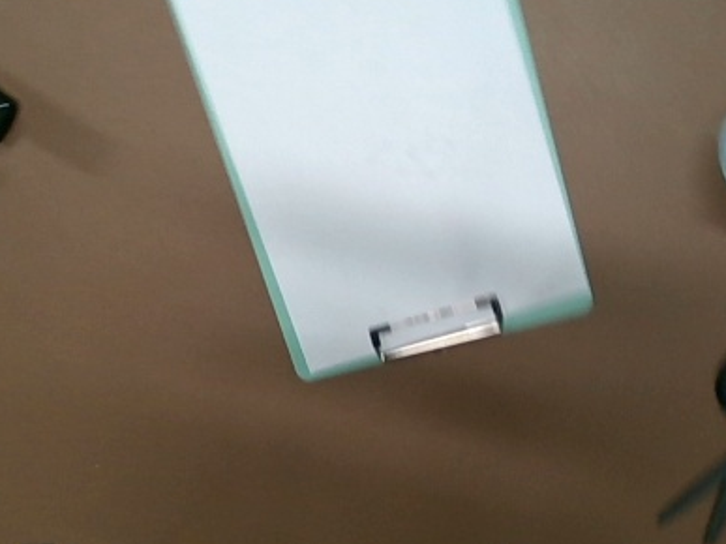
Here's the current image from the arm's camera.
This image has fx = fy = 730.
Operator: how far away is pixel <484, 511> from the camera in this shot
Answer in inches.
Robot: 22.0 inches.
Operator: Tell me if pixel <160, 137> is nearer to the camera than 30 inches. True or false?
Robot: True.
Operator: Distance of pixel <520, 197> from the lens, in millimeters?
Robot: 505 millimeters.
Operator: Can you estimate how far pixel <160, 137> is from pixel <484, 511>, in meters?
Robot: 0.374 meters.
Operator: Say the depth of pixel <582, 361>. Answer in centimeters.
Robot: 52.5 centimeters.
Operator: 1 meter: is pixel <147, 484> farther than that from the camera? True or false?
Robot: False.
